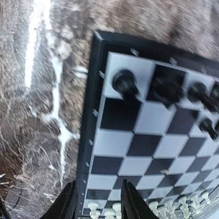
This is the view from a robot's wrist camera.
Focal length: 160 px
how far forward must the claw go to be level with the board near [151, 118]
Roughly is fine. I'd say 0.05 metres.
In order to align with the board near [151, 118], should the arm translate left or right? Looks like right.
